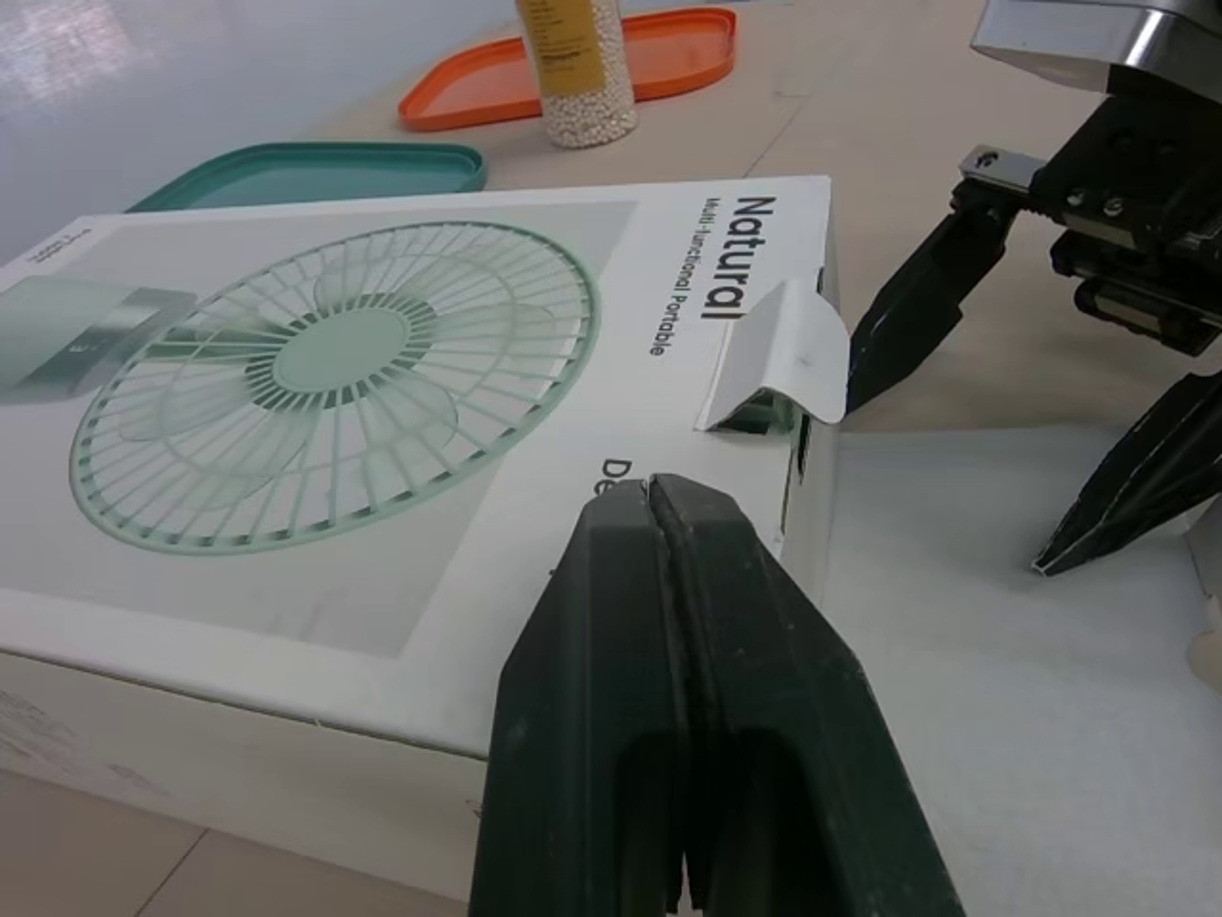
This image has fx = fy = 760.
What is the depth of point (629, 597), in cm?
6.8
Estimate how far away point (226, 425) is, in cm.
14.0
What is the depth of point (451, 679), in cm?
9.6
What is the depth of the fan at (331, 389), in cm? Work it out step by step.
Actual size: about 10.3 cm
Edge pixels: (75, 492), (593, 285)
Apparent size = sqrt((593 - 75)^2 + (492 - 285)^2) = 558 px
Depth = focal length * actual size / apparent size = 760 * 10.3 / 558 = 14.0 cm
